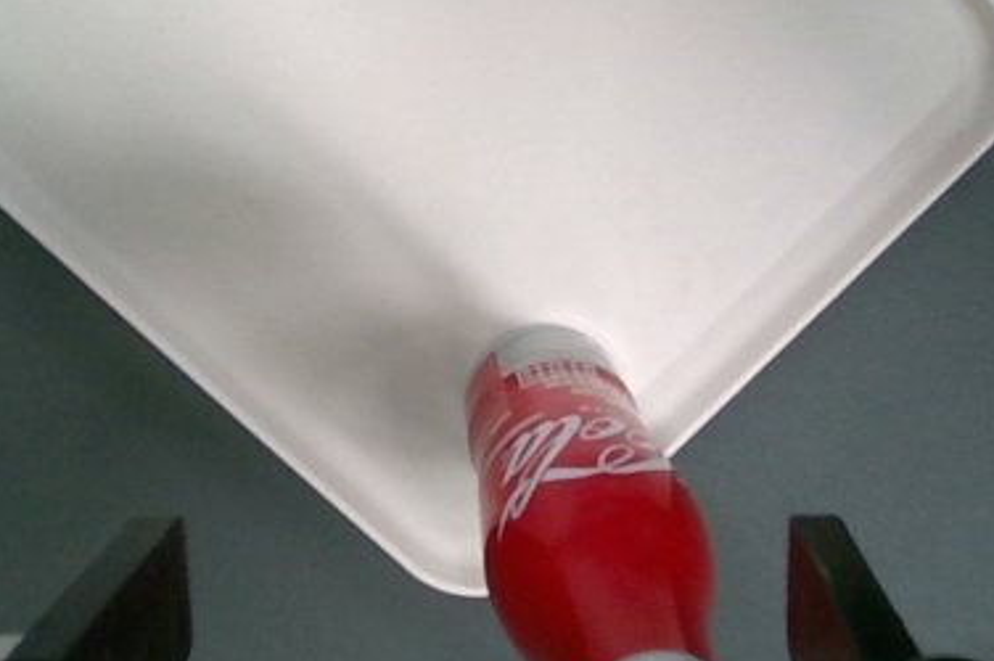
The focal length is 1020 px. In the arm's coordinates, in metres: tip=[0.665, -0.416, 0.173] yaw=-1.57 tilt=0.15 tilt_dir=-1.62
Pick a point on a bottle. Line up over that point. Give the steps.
Bottle: at (596, 540)
Where the gripper would land: (434, 283)
Offset right in the picture ≈ 0.026 m
Offset up in the picture ≈ -0.024 m
Picture right, in the arm's axes = (cos(yaw), sin(yaw)) = (cos(-1.57), sin(-1.57)) = (0.001, -1.000)
Picture up, in the arm's axes = (-sin(yaw), cos(yaw)) = (1.000, 0.001)
Move = offset right × picture right + offset up × picture up = 0.026 × (0.001, -1.000) + (-0.024) × (1.000, 0.001) = (-0.024, -0.026) m
New position = tip + move = (0.665, -0.416) + (-0.024, -0.026) = (0.641, -0.442) m
Distance to move = √((-0.024)² + (-0.026)²) = 0.035 m
Already lined up (within 0.02 m)? 0.035 ≥ 0.02, so no
